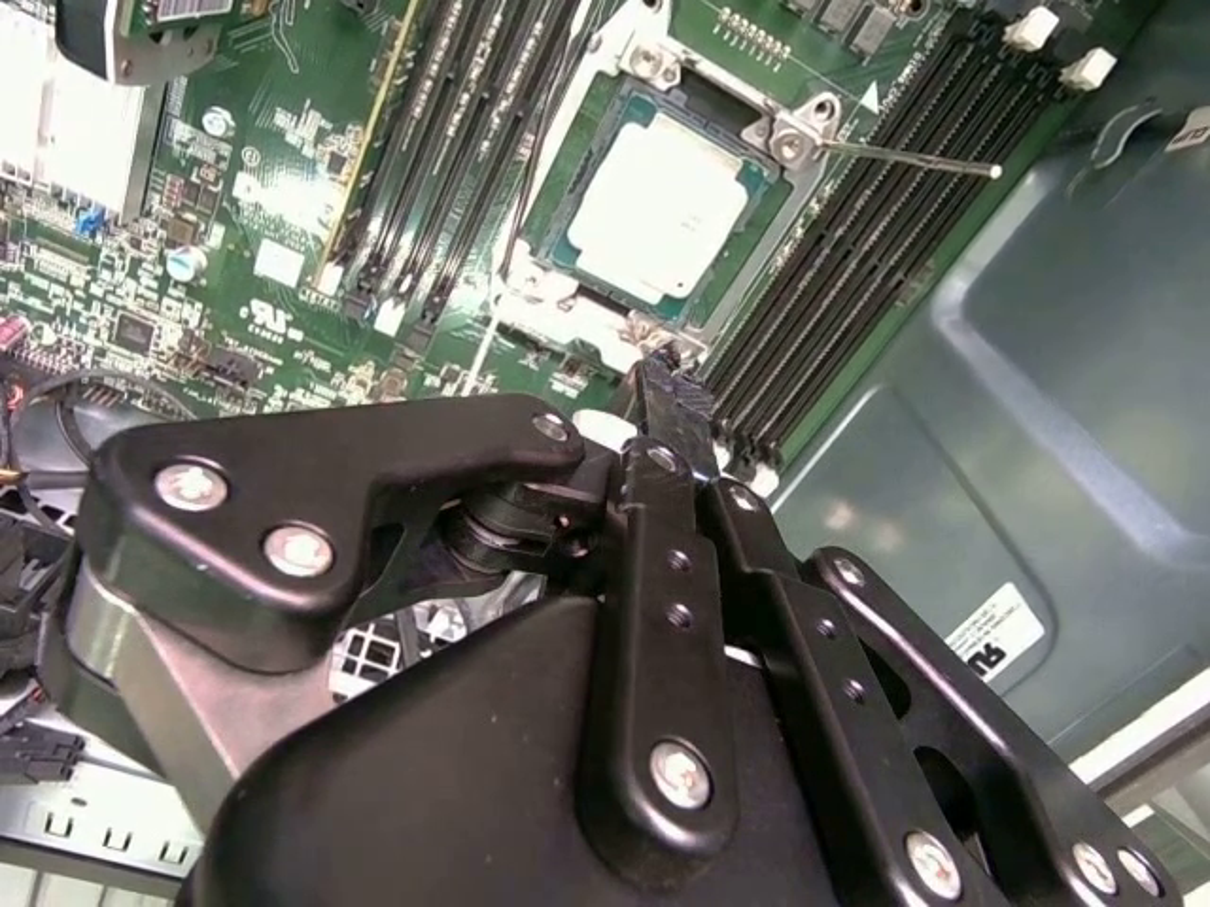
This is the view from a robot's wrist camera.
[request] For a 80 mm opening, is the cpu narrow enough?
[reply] Yes.
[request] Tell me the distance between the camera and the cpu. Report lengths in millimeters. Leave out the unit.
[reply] 216
